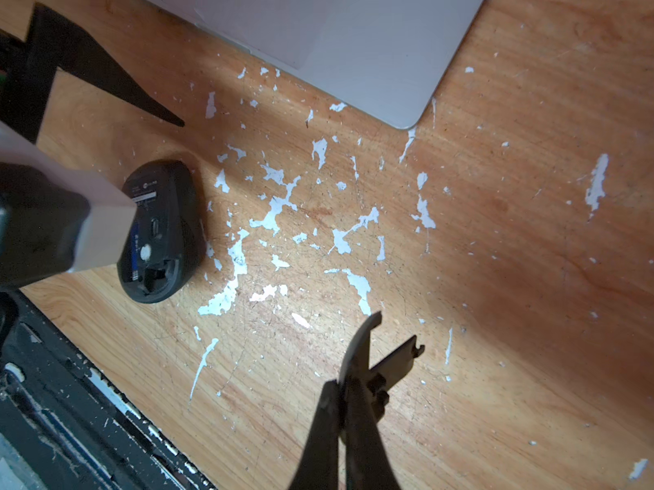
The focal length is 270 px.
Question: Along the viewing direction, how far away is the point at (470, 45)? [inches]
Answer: Close to 6.2 inches.

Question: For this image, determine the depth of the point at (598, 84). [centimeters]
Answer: Around 13.8 centimeters.

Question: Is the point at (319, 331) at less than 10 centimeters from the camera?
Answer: no

